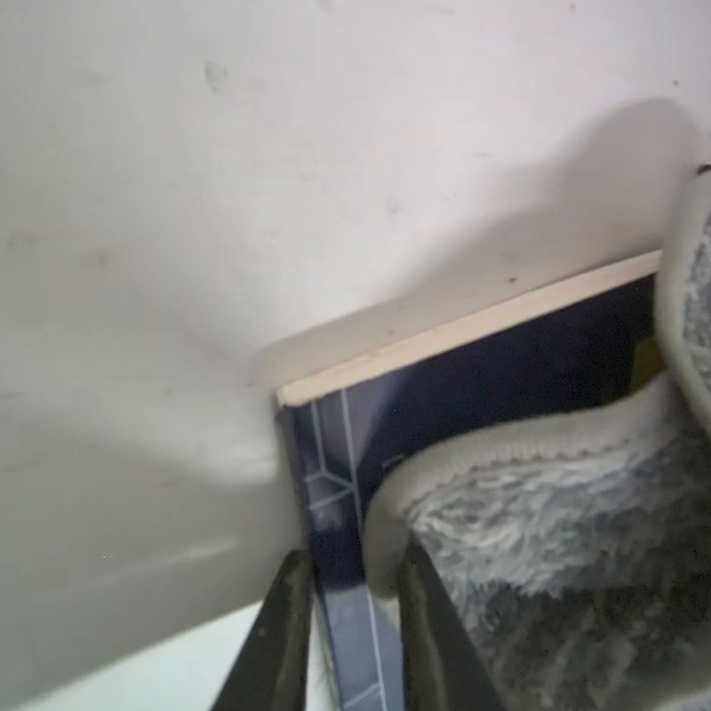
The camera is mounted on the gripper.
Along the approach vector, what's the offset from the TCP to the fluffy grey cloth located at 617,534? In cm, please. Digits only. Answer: 0.7
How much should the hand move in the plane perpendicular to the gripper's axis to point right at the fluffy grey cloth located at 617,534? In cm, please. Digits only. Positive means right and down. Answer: [5.3, -0.1]
